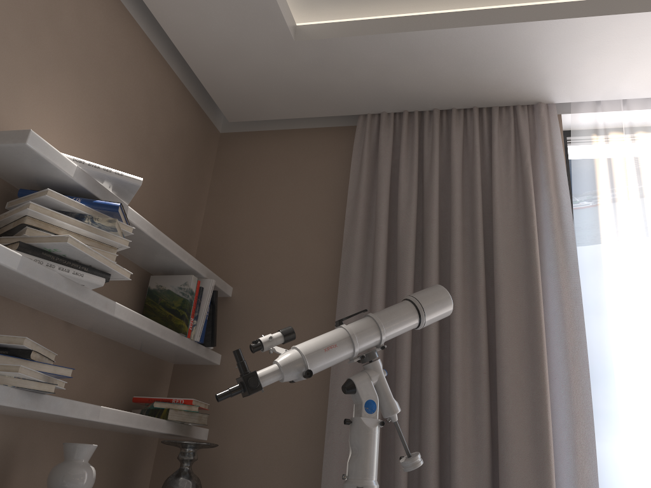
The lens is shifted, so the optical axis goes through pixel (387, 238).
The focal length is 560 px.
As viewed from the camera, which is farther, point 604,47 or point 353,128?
point 353,128

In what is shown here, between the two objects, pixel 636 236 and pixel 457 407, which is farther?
pixel 636 236

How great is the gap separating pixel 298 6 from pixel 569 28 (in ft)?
3.85

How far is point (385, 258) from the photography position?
2504 mm

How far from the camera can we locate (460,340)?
88.8 inches

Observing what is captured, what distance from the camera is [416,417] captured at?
2.24 metres

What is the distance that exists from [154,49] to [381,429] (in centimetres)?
192

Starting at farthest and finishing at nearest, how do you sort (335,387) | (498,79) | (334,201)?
(334,201) → (498,79) → (335,387)

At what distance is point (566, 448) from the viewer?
2049 millimetres

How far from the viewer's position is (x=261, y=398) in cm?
247

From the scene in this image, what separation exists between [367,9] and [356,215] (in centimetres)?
92

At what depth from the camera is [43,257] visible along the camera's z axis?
1582 millimetres

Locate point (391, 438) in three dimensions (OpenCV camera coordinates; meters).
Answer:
(0.02, 0.80, 2.25)

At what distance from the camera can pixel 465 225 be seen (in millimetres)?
2543

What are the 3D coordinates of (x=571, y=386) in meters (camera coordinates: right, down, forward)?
(0.71, 0.57, 2.14)

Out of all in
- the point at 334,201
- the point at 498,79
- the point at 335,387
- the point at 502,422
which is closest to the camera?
the point at 502,422

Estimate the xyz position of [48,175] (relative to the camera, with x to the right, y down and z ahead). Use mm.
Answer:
(-1003, -186, 1657)

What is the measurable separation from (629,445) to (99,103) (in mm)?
2386

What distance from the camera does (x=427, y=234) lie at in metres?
2.50

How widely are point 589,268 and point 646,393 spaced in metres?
0.54

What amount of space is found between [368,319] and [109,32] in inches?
61.1

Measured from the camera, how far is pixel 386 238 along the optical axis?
2543 mm

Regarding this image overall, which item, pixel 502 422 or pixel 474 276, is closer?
pixel 502 422
